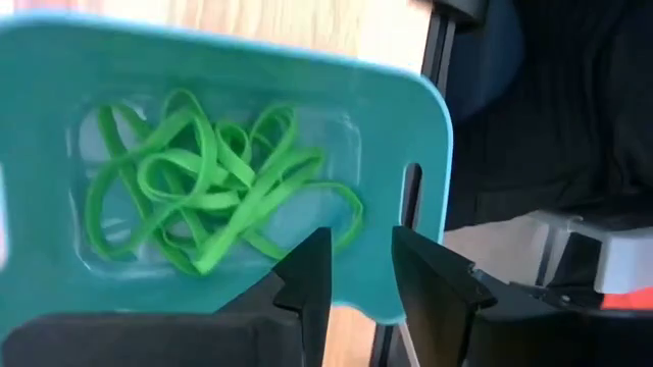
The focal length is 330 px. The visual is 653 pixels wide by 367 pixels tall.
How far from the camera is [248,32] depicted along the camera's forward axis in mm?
151

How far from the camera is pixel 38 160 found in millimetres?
116

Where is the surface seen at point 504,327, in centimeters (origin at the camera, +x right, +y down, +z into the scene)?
(2.7, 2.2, 5.0)

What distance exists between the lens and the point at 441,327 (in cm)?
7.2

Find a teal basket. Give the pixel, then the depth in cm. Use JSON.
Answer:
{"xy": [219, 76], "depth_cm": 13.0}

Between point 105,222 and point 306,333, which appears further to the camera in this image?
point 105,222

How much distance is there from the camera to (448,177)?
13.6 centimetres

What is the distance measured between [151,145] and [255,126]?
0.04m

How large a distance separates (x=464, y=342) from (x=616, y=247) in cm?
55.7

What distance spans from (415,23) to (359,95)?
0.250 ft

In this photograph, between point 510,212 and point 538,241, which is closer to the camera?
point 510,212

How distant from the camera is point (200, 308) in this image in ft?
0.43

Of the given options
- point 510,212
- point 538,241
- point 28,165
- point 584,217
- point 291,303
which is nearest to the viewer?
point 291,303

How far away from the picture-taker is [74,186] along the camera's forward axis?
5.18 inches

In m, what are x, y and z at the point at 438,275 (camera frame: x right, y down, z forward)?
(0.024, 0.019, 0.071)

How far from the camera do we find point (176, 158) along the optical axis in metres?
0.12

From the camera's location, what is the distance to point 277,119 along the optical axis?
0.506 feet

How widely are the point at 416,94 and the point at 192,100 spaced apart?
3.57 inches
